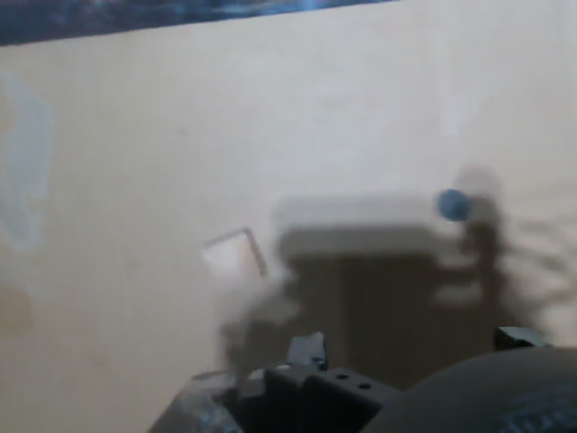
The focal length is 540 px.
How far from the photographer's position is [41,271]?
0.37 metres

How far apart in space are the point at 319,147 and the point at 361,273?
88 millimetres

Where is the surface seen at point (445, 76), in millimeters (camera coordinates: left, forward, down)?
(-101, 349, -91)

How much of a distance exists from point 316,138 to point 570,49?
0.568 ft

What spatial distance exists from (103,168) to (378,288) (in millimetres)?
196

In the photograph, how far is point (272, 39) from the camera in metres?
0.35

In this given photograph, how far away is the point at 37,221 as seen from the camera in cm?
36.3

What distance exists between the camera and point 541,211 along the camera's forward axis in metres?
0.35

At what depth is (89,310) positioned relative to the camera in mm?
368

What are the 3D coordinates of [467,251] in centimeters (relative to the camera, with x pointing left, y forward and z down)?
(-11.9, 35.8, 2.4)

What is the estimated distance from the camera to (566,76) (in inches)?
13.65

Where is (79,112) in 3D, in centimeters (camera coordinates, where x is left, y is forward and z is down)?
(13.3, 35.7, -6.7)

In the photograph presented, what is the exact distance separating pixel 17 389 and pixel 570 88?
1.364ft

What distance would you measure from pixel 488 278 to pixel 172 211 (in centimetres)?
21.4

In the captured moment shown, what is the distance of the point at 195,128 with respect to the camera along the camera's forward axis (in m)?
0.36

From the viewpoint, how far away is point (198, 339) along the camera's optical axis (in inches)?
14.47

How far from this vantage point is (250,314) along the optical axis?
0.36 metres

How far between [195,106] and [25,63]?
0.11 metres
